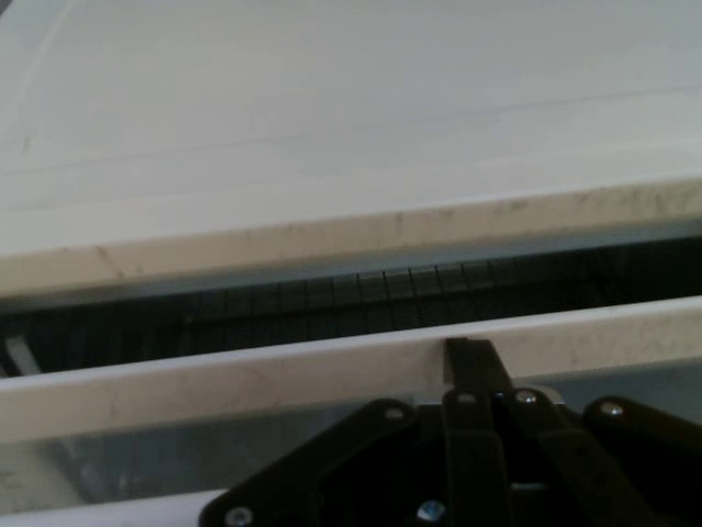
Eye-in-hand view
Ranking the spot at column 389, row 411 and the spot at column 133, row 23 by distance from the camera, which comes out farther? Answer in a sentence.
Between the spot at column 389, row 411 and the spot at column 133, row 23, the one lying at greater depth is the spot at column 133, row 23.
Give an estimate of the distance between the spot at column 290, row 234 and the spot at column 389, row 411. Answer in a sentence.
The distance from the spot at column 290, row 234 to the spot at column 389, row 411 is 3.9 inches.
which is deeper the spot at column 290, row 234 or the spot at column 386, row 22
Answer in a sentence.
Checking the spot at column 290, row 234 against the spot at column 386, row 22, the farther from the camera turns out to be the spot at column 386, row 22.
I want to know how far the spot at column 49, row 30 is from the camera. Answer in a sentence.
The spot at column 49, row 30 has a depth from the camera of 14.4 inches.
